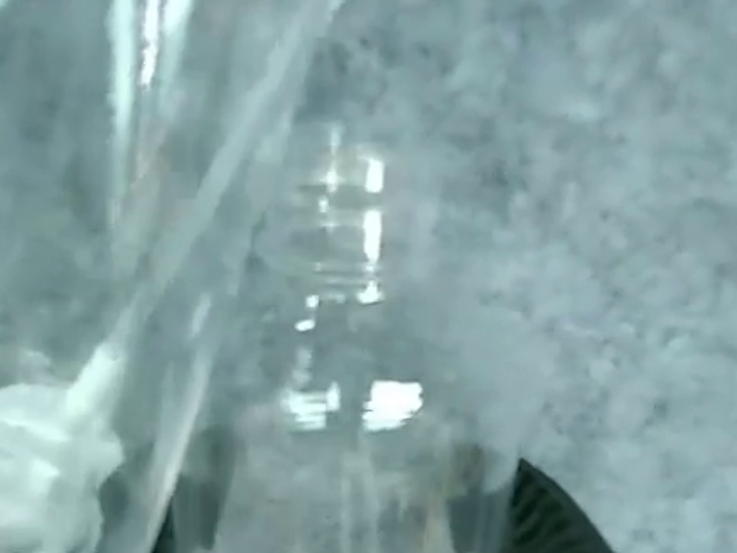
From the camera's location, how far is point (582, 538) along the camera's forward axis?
0.11 metres

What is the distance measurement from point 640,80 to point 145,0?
2.66 inches

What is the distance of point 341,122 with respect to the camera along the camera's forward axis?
112 mm

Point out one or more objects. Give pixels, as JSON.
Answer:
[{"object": "clear bottle", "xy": [339, 391]}]

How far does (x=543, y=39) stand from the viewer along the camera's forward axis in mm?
104

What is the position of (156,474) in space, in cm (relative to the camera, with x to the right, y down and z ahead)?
(-3.5, 3.2, 12.2)

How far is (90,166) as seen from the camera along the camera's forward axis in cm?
11.1

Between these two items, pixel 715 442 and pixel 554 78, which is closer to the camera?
pixel 554 78

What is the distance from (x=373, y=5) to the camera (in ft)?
0.33

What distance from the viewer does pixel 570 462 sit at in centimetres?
12.6

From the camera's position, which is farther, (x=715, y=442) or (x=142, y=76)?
(x=715, y=442)

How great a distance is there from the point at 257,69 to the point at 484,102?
0.03 metres

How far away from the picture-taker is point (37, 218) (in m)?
0.11

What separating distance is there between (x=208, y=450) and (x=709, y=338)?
3.20 inches

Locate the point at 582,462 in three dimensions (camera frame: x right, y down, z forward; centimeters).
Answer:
(3.5, 3.1, 12.7)

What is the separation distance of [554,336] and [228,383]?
5.2 centimetres

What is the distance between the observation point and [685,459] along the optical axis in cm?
12.8
